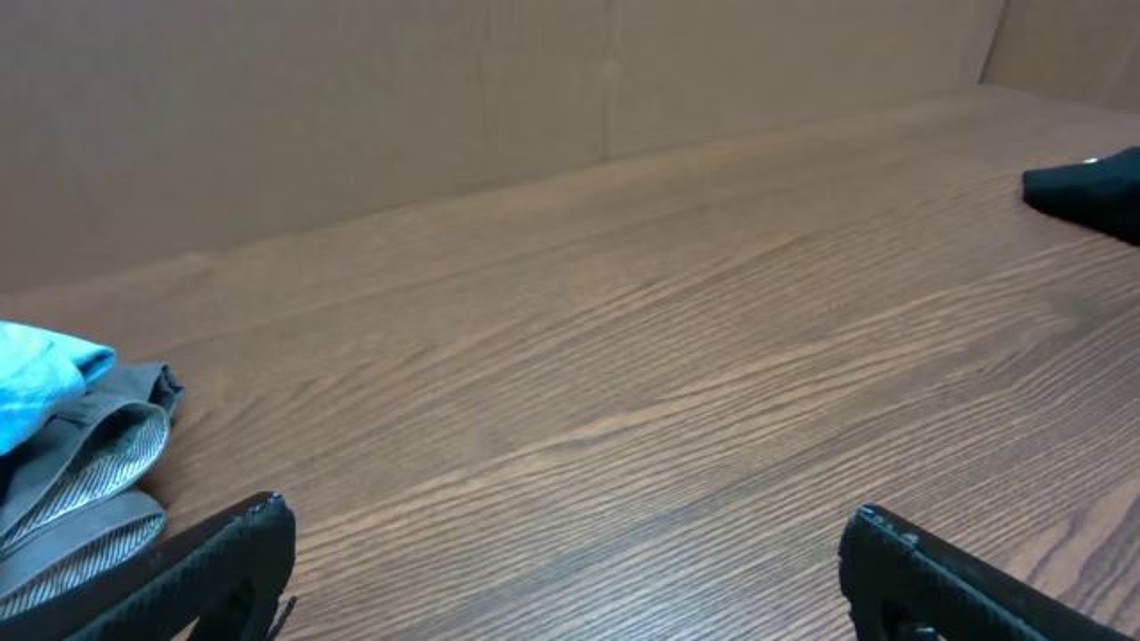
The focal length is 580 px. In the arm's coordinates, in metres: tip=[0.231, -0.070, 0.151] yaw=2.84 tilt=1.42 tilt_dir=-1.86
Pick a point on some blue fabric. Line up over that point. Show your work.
Blue fabric: pixel (48, 362)
Spot straight below the gripper: below the image
Offset right in the image: about -0.224 m
Offset up in the image: about 0.129 m
Image right, in the arm's axes = (cos(yaw), sin(yaw)) = (cos(2.84), sin(2.84)) = (-0.955, 0.297)
Image up, in the arm's axes = (-sin(yaw), cos(yaw)) = (-0.297, -0.955)
Move = offset right * image right + offset up * image up = -0.224 * (-0.955, 0.297) + 0.129 * (-0.297, -0.955) = (0.176, -0.190) m
Target = tip + move = (0.231, -0.070) + (0.176, -0.190) = (0.407, -0.260) m
Length of the move = sqrt(0.176^2 + (-0.190)^2) = 0.259 m
Lined up before moving (within 0.02 m)? 0.259 >= 0.02, so no
